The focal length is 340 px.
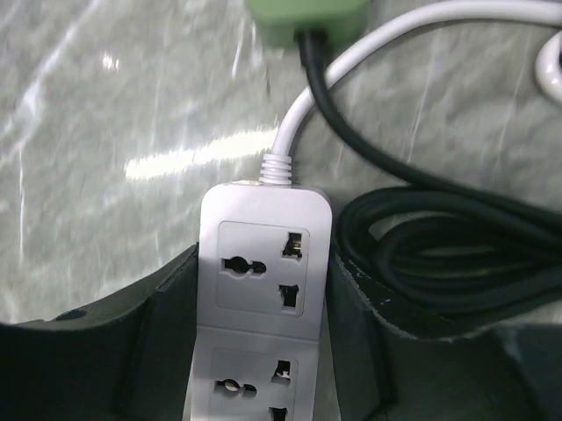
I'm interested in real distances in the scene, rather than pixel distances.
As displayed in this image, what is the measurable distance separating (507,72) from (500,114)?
0.017 meters

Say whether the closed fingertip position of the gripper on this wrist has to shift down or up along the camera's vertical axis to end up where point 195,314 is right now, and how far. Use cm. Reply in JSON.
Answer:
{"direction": "down", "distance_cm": 2.0}

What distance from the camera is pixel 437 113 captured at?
0.143 meters

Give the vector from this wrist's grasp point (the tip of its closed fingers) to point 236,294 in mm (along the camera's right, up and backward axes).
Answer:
(-10, -12, 22)

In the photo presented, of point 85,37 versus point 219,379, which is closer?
point 219,379

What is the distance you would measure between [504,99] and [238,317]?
0.451 feet

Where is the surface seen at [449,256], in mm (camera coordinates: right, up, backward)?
(71, -18, -144)

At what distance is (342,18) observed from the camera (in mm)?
122

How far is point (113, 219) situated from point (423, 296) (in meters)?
0.144

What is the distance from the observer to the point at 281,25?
12.6cm

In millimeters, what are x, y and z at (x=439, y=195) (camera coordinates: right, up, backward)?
(63, 7, -135)

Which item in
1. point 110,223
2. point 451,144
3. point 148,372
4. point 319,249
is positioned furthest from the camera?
point 110,223

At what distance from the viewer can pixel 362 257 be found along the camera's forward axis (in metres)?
0.140

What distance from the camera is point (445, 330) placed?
63 mm

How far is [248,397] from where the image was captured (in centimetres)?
13.1

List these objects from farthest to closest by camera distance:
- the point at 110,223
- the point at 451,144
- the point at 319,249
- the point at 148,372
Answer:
1. the point at 110,223
2. the point at 451,144
3. the point at 319,249
4. the point at 148,372

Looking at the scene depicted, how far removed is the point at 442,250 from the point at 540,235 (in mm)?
35

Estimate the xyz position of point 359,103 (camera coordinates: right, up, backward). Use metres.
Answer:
(0.034, 0.047, -0.146)

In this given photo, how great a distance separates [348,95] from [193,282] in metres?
0.099

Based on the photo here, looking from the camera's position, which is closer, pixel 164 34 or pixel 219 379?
pixel 219 379

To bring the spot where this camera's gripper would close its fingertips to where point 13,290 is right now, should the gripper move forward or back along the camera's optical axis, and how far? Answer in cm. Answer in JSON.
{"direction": "forward", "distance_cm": 2.7}

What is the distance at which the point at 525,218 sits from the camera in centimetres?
13.2

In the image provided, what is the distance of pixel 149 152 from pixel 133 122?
0.016 metres

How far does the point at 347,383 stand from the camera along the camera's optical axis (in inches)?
3.94

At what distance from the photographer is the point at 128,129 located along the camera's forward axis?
0.525 feet

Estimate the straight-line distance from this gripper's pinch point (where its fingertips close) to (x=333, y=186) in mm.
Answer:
41
